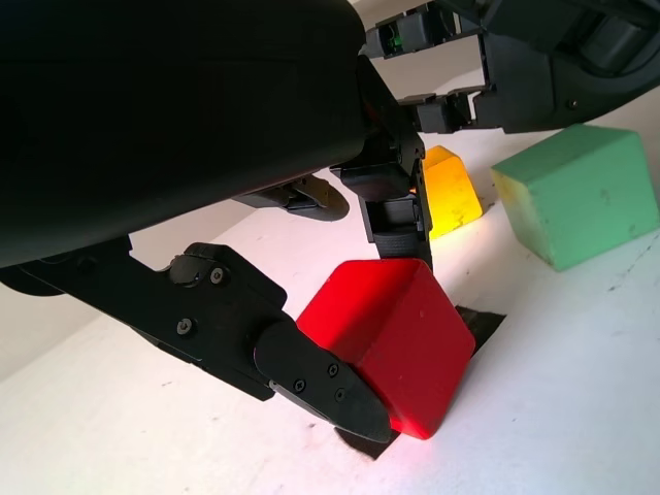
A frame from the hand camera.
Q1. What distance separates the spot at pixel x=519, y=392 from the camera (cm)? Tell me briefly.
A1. 15.1 centimetres or so.

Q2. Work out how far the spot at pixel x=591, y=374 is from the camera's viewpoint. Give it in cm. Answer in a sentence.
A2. It's roughly 14.2 centimetres from the lens.

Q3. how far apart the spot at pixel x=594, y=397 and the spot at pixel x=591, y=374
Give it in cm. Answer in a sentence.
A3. My estimate is 0.9 centimetres.

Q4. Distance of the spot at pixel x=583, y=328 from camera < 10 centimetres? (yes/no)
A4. no

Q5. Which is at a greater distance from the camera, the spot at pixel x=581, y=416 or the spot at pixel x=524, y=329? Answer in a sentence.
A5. It's the spot at pixel x=524, y=329.

